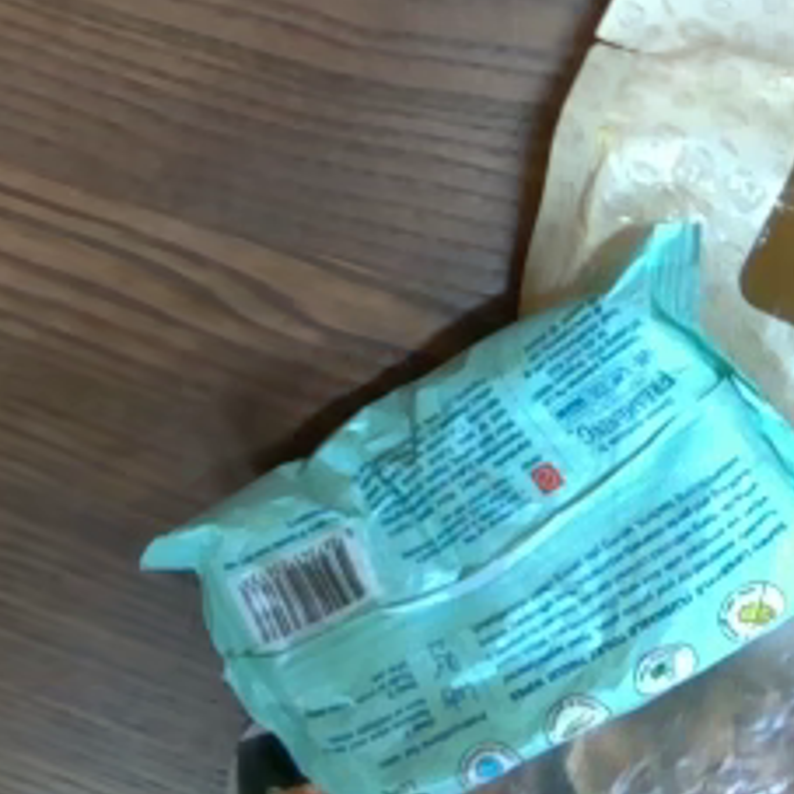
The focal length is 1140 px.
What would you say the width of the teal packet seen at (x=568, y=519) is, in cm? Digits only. 7.4
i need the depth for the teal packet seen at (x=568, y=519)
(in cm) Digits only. 21.4
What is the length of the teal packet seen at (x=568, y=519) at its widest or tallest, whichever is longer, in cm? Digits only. 11.4
